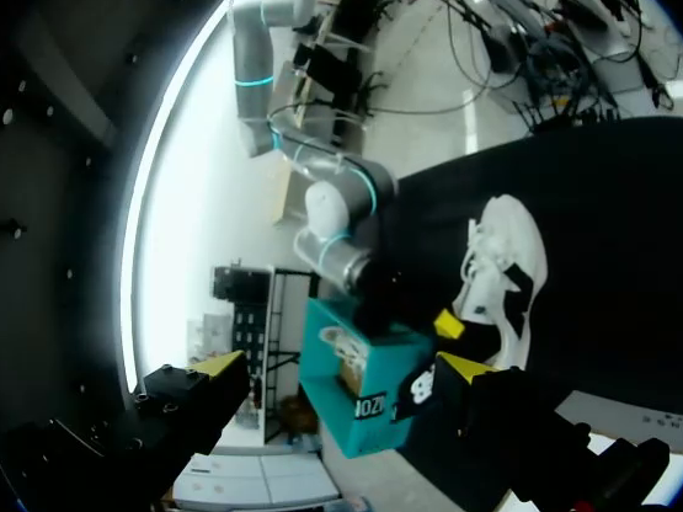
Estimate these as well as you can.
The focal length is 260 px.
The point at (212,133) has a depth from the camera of 276.9 cm.
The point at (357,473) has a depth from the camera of 191.7 cm.
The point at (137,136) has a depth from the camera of 213.1 cm.
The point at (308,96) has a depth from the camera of 272.5 cm.
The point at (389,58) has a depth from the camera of 239.0 cm.
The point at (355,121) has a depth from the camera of 283.5 cm.
